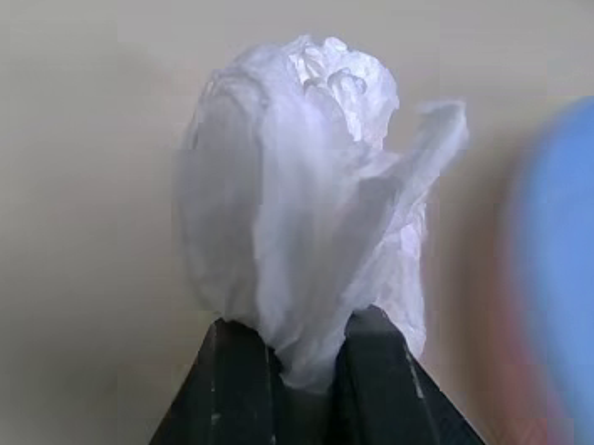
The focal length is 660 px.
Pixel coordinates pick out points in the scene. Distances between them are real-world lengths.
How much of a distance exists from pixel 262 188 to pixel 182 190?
0.017 metres

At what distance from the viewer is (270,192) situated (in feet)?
0.263

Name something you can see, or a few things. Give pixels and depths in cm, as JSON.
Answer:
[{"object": "tissue", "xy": [306, 207], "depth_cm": 8.1}]

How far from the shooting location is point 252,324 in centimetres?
7.6

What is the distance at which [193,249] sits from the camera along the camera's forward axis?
0.087 m

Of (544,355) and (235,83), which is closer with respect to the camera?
(235,83)

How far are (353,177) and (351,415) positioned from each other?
0.030m

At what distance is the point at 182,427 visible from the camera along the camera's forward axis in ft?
0.210

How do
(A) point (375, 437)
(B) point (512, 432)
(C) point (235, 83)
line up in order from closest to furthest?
(A) point (375, 437)
(C) point (235, 83)
(B) point (512, 432)

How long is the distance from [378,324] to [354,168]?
21mm

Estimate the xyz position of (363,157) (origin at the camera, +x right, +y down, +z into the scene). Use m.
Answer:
(0.008, -0.008, 0.088)

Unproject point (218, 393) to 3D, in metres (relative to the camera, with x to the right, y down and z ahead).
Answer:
(-0.008, 0.018, 0.067)

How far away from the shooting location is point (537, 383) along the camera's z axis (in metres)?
0.130

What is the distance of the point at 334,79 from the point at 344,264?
3.4 centimetres

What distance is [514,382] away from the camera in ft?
0.426

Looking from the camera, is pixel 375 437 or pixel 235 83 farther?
pixel 235 83

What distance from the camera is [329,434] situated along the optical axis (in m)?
0.072

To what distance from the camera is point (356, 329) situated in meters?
0.075
